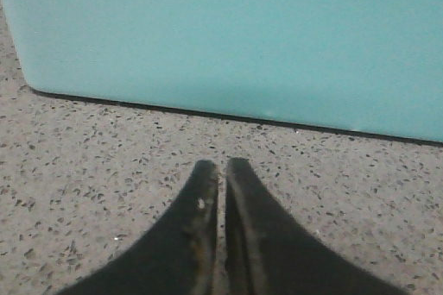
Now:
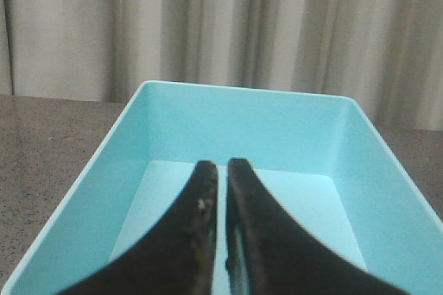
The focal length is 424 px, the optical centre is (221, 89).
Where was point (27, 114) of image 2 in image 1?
out of view
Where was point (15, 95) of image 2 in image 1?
out of view
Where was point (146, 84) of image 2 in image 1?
out of view
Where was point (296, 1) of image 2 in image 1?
out of view
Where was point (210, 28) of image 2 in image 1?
out of view
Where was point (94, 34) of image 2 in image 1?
out of view
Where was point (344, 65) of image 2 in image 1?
out of view
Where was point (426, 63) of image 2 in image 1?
out of view
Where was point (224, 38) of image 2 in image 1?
out of view
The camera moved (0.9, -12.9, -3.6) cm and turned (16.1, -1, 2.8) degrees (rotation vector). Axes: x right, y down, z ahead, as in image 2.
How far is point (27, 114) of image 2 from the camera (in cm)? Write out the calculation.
In image 1: out of view, so can't triangulate
Depth by eye ≈ 62.6 cm
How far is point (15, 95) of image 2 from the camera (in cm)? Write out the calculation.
In image 1: out of view, so can't triangulate
Depth by eye ≈ 69.6 cm
